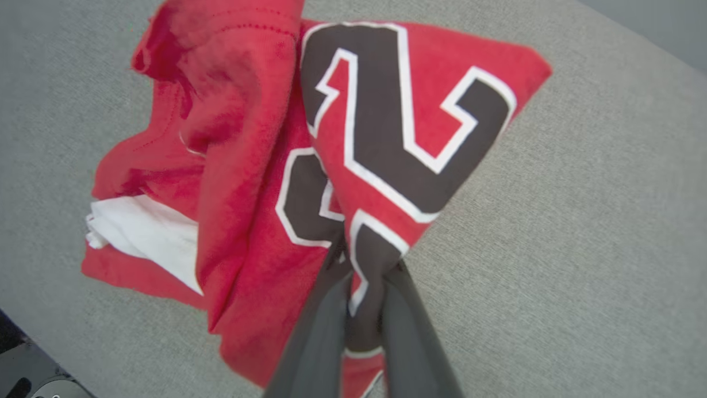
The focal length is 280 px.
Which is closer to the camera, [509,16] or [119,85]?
[119,85]

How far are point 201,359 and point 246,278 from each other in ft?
0.38

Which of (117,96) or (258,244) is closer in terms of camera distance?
(258,244)

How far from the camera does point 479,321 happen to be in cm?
17.6

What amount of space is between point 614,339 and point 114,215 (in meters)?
0.31

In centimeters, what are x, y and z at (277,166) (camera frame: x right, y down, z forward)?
(-2.7, -1.1, 9.9)

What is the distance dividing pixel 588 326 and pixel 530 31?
0.23 meters

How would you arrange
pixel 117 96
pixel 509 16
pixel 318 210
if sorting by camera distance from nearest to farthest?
pixel 318 210 → pixel 117 96 → pixel 509 16

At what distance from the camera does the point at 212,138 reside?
11.4cm

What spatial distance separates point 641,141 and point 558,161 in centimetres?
8.1

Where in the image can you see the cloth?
(353, 167)

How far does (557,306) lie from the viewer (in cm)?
18.0

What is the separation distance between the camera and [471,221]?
189 mm

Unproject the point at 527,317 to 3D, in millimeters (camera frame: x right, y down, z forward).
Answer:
(112, 76, 178)

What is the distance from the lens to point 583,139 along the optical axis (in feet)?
0.69

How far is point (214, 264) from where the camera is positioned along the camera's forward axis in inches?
4.19

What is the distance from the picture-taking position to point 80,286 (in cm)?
18.5

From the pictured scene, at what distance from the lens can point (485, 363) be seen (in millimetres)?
172
